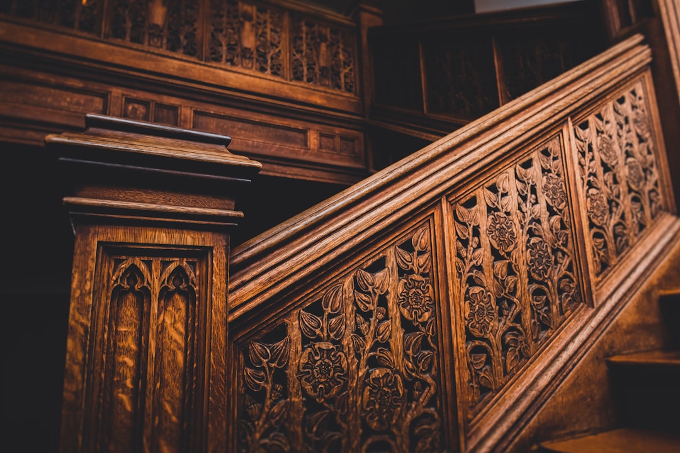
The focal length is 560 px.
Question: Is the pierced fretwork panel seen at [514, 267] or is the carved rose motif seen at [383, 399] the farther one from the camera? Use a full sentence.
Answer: Between the pierced fretwork panel seen at [514, 267] and the carved rose motif seen at [383, 399], the one lying at greater depth is the pierced fretwork panel.

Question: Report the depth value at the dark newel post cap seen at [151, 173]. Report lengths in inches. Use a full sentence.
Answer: The dark newel post cap seen at [151, 173] is at a depth of 28.6 inches.

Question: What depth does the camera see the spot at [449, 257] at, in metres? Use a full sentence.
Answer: Along the camera's viewing axis, the spot at [449, 257] is 0.968 metres out.

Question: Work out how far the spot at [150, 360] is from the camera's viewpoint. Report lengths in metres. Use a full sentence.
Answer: The distance between the lens and the spot at [150, 360] is 0.692 metres.

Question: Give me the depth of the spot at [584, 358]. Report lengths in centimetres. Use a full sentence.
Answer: The distance from the camera to the spot at [584, 358] is 104.0 centimetres.

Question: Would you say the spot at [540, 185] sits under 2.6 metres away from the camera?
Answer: yes

